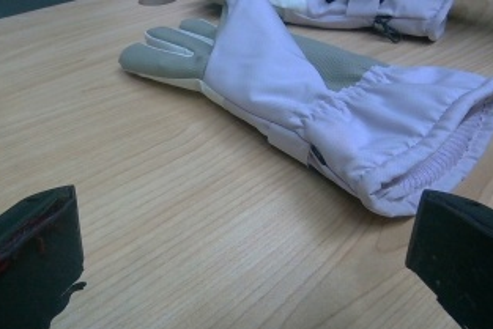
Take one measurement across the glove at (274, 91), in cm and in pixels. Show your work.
True size ≈ 23.7 cm
Endpoints: (132, 46), (478, 157)
Size in pixels = √((478 − 132)² + (157 − 46)²) = 363 px
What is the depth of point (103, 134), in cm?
21.8
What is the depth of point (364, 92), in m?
0.180
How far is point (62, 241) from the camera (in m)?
0.078
